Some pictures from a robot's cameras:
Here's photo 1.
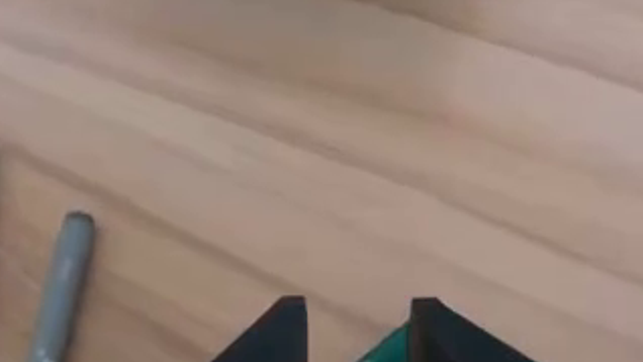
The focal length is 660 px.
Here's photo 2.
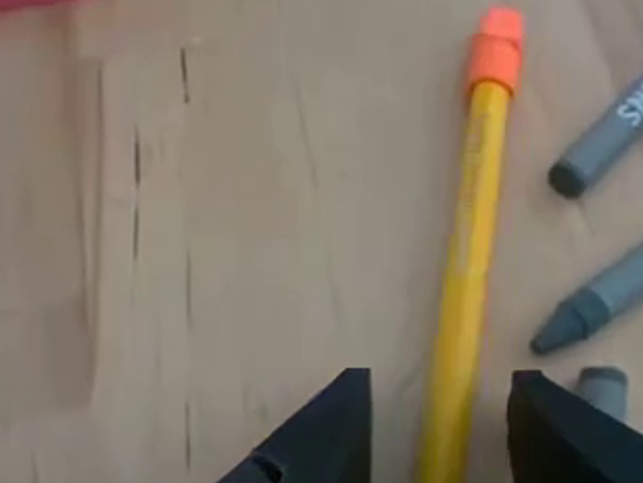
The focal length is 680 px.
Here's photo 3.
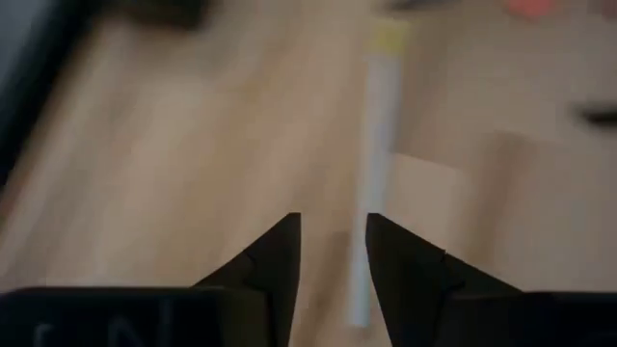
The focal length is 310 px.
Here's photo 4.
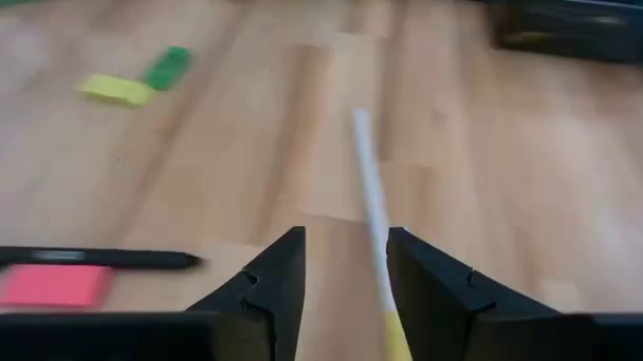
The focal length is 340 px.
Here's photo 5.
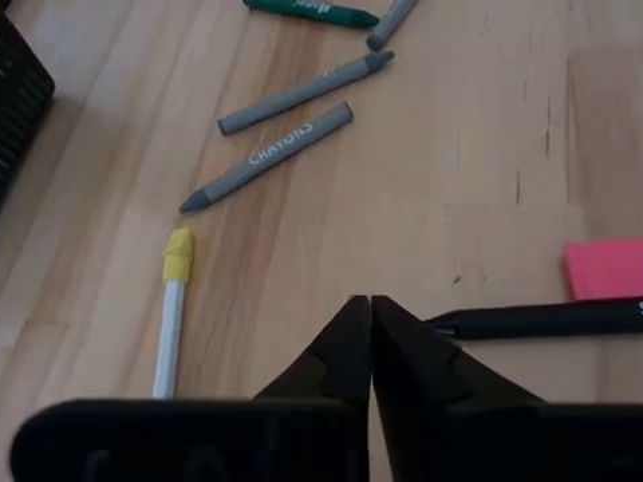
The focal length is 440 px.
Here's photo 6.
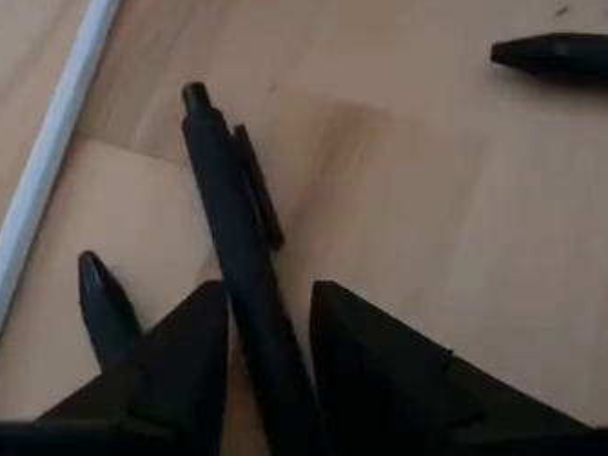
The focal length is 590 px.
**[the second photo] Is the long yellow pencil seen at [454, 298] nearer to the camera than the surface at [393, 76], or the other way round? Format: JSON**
{"estimate": "long yellow pencil seen at [454, 298]"}

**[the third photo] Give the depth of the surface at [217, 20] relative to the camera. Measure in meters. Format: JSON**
{"estimate_m": 0.216}

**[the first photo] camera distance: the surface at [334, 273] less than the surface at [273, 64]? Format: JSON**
{"estimate": true}

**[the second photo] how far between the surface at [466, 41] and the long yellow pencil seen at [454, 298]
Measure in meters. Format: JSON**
{"estimate_m": 0.065}

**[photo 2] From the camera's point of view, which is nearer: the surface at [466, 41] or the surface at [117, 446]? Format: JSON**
{"estimate": "surface at [117, 446]"}

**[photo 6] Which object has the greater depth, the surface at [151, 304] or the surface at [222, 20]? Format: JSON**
{"estimate": "surface at [222, 20]"}

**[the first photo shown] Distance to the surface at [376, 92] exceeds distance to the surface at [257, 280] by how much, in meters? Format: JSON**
{"estimate_m": 0.027}

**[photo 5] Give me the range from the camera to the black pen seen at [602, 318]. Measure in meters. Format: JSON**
{"estimate_m": 0.125}

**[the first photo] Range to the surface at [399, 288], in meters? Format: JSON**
{"estimate_m": 0.161}

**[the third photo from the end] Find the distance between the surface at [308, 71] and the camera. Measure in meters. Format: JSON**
{"estimate_m": 0.291}

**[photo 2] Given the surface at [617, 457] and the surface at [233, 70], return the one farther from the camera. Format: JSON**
{"estimate": "surface at [233, 70]"}

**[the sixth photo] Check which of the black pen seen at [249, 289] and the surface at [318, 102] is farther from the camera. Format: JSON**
{"estimate": "surface at [318, 102]"}

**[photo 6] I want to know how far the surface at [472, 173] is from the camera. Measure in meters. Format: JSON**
{"estimate_m": 0.122}

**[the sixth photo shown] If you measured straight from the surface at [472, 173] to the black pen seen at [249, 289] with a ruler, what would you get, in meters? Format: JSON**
{"estimate_m": 0.050}

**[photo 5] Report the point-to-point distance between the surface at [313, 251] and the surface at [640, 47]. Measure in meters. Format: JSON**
{"estimate_m": 0.154}

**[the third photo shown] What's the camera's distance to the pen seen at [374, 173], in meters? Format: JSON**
{"estimate_m": 0.170}

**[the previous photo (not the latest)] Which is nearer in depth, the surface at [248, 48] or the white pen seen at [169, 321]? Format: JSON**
{"estimate": "white pen seen at [169, 321]"}

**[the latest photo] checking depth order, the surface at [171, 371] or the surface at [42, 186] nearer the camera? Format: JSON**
{"estimate": "surface at [171, 371]"}

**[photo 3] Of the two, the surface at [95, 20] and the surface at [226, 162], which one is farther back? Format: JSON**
{"estimate": "surface at [95, 20]"}

